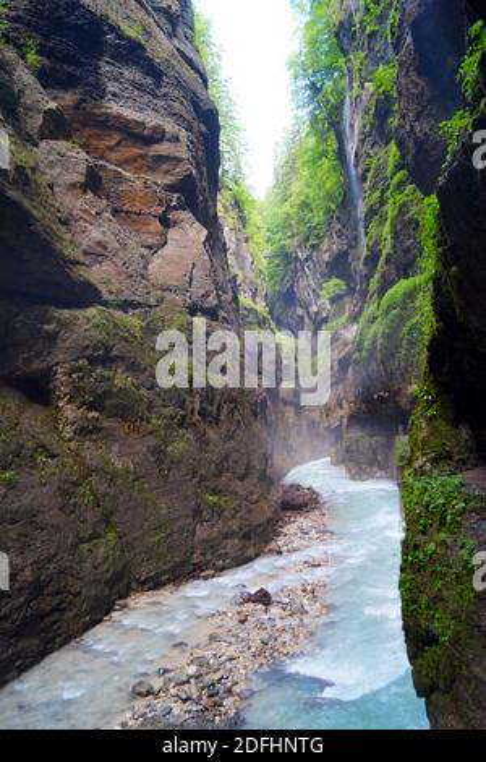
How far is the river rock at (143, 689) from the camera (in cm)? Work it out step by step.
Endpoints: (131, 689), (154, 689)
Actual size ≈ 29.5 cm
Size in pixels = 154 - 131 = 23 px
Focal length ≈ 500 px
Depth = focal length · actual size / size in pixels = 500 · 29.5 / 23 = 641.3 cm
